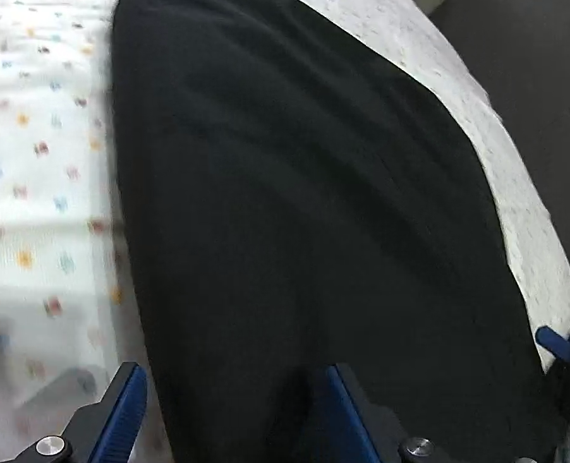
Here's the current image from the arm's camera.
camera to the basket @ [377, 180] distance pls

This photo doesn't show any basket.

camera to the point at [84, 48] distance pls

21.6 cm.

